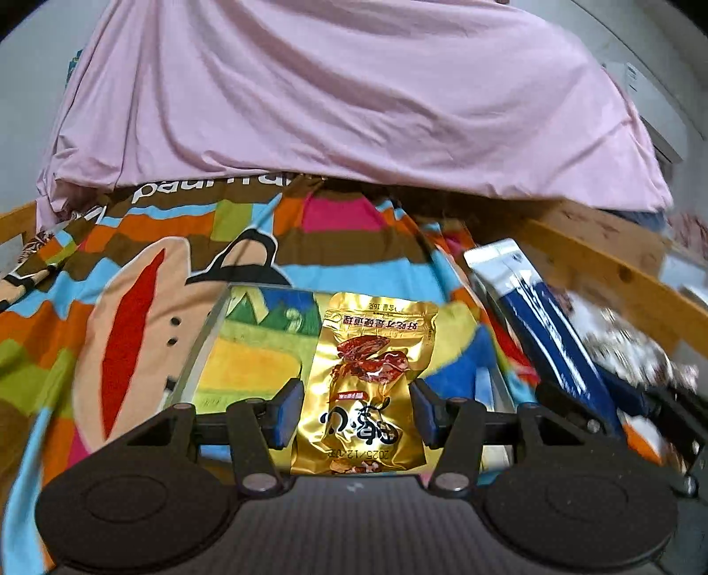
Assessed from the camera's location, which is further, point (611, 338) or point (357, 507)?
point (611, 338)

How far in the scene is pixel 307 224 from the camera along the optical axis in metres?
0.519

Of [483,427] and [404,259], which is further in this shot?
[404,259]

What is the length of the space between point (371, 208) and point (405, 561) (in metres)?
0.582

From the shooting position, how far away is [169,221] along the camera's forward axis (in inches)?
18.37

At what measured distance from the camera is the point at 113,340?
0.323 m

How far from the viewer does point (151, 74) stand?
530 mm

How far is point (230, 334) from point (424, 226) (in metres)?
0.431

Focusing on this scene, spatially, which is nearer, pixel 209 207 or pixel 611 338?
pixel 611 338

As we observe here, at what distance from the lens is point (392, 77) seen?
515 millimetres

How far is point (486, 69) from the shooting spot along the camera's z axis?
1.608 ft

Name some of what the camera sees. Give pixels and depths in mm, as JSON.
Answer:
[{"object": "cartoon-print blanket", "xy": [133, 310], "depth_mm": 356}]

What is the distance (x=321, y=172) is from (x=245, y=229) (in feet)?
0.627

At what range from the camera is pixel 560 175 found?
0.546 metres

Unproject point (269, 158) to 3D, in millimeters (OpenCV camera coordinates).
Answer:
(-163, -281, 558)

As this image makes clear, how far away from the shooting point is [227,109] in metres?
0.557

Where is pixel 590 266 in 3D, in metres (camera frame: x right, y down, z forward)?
(0.420, -0.074, 0.476)

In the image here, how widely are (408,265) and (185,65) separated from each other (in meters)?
0.690
